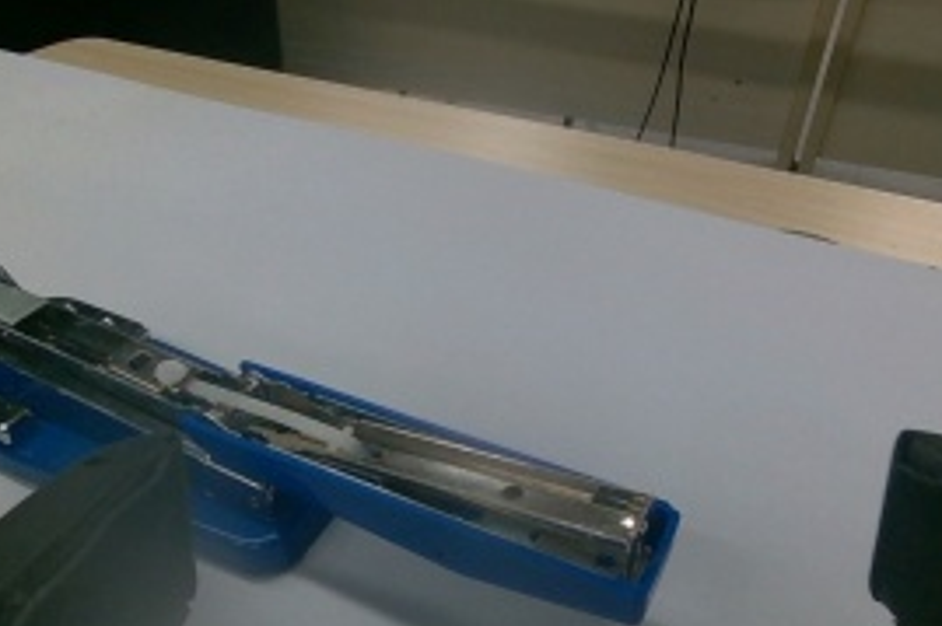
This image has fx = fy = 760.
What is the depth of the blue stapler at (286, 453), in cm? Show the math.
Real span: about 4.8 cm
Edges: (244, 572), (311, 384)
Apparent span = sqrt((311 - 244)^2 + (572 - 384)^2) = 200 px
Depth = focal length * real span / apparent span = 760 * 4.8 / 200 = 18.2 cm
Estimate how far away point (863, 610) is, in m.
0.174
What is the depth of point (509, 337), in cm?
25.2
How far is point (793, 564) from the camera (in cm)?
18.5
